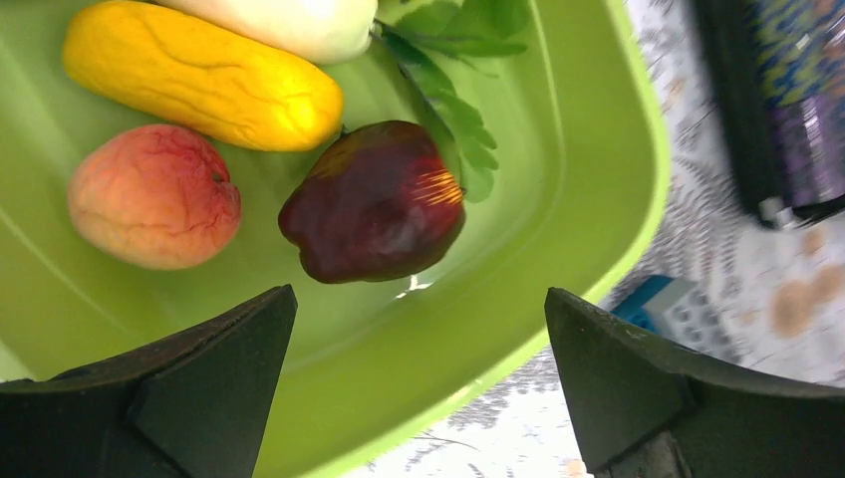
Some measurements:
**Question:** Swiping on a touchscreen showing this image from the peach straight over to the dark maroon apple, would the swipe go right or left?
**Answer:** right

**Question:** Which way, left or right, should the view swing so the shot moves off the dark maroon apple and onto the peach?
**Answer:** left

